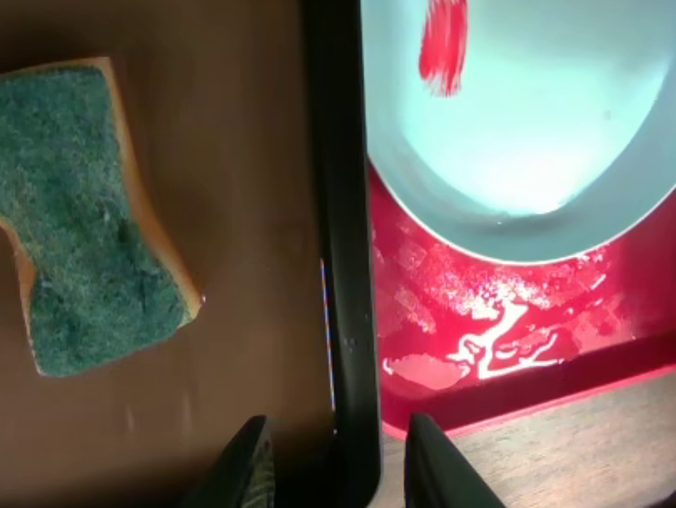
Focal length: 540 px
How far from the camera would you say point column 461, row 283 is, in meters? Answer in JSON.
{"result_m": 0.246}
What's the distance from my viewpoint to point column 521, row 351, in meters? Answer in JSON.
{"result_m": 0.269}
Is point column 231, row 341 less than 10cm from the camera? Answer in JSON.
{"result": false}
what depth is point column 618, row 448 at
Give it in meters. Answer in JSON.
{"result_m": 0.320}
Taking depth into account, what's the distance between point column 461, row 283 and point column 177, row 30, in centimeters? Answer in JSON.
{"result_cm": 15.5}
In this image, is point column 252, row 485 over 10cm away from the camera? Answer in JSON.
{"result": false}
